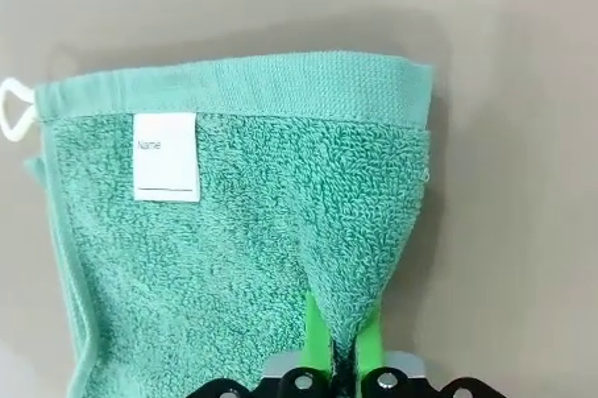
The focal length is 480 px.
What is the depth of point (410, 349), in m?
0.175
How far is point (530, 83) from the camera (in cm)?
13.9
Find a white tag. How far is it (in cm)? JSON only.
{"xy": [166, 175], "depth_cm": 14.9}
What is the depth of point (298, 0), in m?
0.156
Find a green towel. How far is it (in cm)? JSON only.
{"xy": [187, 293], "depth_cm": 15.6}
